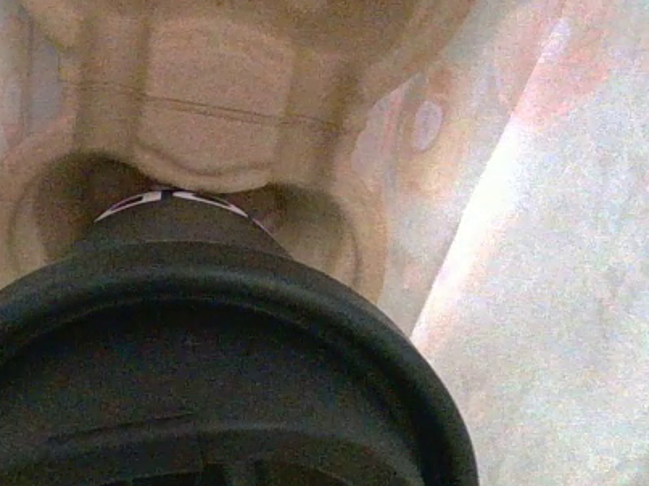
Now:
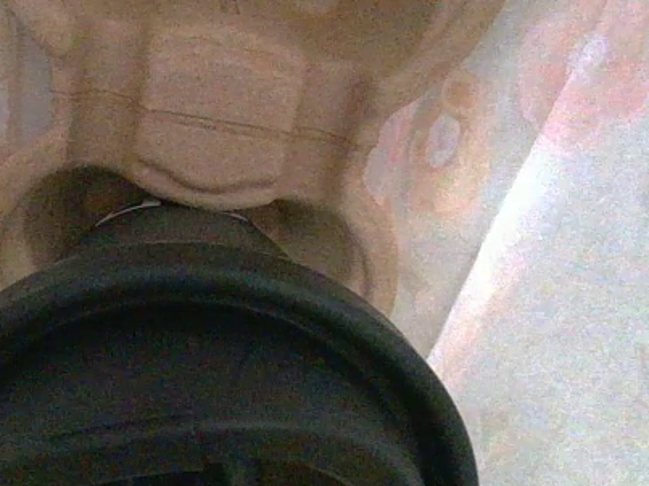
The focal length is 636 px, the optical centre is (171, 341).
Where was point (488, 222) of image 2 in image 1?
[465, 195]
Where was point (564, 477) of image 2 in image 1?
[537, 431]
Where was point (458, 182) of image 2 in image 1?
[437, 158]
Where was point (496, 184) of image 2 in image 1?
[472, 159]
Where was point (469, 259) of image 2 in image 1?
[448, 230]
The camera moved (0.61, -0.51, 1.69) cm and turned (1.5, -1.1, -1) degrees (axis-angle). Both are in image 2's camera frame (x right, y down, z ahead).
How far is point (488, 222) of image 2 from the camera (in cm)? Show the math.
In image 1: (465, 195)
Lens distortion: small
With the camera's turn undone = (465, 195) rotated by (-1.5, 1.1, 1) degrees = (481, 216)
Shift in x = 481 − 488 = -7 px, too small to triangulate
Depth by eye ≈ 19.3 cm
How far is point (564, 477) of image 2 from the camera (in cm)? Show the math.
In image 1: (537, 431)
Lens distortion: small
With the camera's turn undone = (537, 431) rotated by (-1.5, 1.1, 1) degrees = (553, 456)
Shift in y = 456 − 477 = -21 px
Pixels from centre = 456 − 341 = 115 px
Depth = (focal length × move down − pixels from centre × move ahead) / shift = (636 × (-0.51) − 115 × 1.69) / (-21) = (-324.36 − 194.35) / (-21) = -518.71 / (-21) = 24.7 cm
